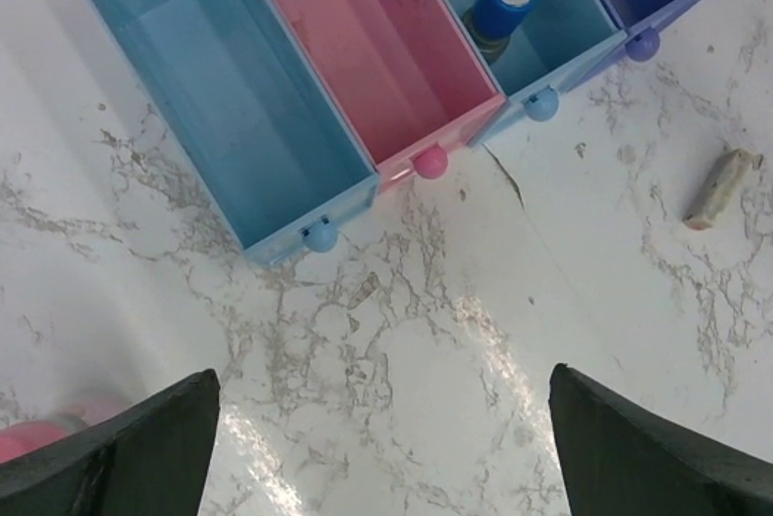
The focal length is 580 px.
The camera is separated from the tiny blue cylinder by 293 mm.
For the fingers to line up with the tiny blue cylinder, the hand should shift 62 mm to the right.
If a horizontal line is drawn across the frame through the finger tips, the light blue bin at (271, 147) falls above it.
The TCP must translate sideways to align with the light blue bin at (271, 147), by 68 mm to the left.
